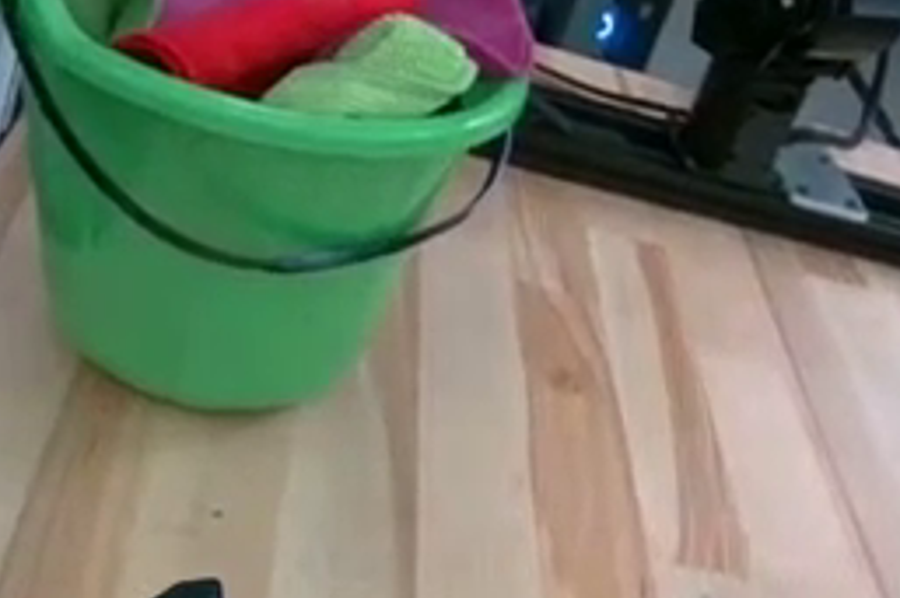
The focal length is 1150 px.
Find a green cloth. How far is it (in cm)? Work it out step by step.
Pixel: (362, 64)
Edge pixels: (306, 66), (474, 66)
Span in pixels = 474 - 306 = 168 px
Actual span ≈ 4.9 cm
Distance from the camera = focal length * actual span / span in pixels = 1150 * 4.9 / 168 = 33.5 cm
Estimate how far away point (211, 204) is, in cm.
31.5
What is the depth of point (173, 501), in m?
0.366
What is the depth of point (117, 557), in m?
0.343
